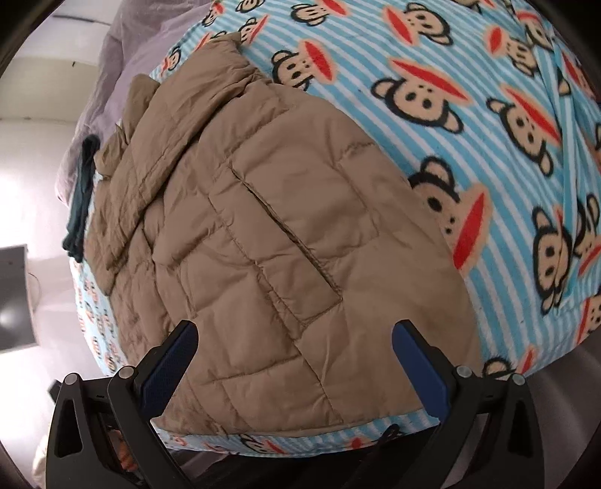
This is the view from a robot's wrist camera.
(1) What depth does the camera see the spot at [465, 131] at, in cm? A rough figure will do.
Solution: 12 centimetres.
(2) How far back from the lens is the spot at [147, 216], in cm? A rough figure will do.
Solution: 26 centimetres.
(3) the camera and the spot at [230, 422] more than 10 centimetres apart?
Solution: Yes.
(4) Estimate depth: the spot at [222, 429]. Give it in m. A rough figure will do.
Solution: 0.20 metres.
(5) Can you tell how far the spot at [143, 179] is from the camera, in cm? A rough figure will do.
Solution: 24 centimetres.
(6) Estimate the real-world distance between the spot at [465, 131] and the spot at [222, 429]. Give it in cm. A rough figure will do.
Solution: 37 centimetres.
